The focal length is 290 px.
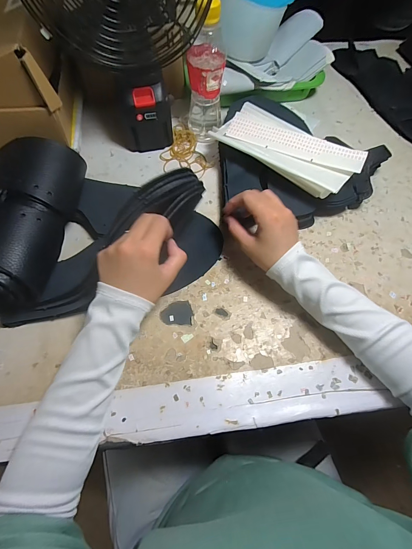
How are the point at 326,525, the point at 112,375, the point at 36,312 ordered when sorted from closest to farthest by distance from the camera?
the point at 326,525 < the point at 112,375 < the point at 36,312

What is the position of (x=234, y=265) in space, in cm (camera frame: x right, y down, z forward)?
(4.1, -1.3, 41.2)

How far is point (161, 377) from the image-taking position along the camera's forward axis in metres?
0.346

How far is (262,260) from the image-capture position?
347 mm

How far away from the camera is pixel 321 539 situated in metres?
0.188

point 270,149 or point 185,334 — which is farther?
point 270,149

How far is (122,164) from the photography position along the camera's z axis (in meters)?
0.488

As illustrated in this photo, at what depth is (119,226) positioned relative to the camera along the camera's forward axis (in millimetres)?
308

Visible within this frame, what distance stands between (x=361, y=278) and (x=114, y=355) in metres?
0.340

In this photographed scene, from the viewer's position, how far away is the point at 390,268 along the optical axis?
40.8 centimetres

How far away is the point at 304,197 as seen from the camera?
0.415 m

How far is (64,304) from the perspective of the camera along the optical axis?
364 mm

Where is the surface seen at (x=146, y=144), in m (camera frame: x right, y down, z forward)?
(-0.099, -0.217, 0.477)

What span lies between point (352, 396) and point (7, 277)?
414 millimetres

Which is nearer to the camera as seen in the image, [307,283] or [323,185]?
[307,283]

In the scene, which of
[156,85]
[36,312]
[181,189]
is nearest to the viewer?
[181,189]

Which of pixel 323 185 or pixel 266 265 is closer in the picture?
pixel 266 265

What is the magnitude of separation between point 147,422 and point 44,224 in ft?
0.870

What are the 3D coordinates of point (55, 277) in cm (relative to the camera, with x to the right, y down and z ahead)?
(-19.4, 0.4, 36.9)

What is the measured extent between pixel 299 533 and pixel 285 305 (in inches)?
9.50

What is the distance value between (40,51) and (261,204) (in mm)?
365

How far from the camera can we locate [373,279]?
0.401 m

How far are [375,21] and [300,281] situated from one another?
1.283 metres
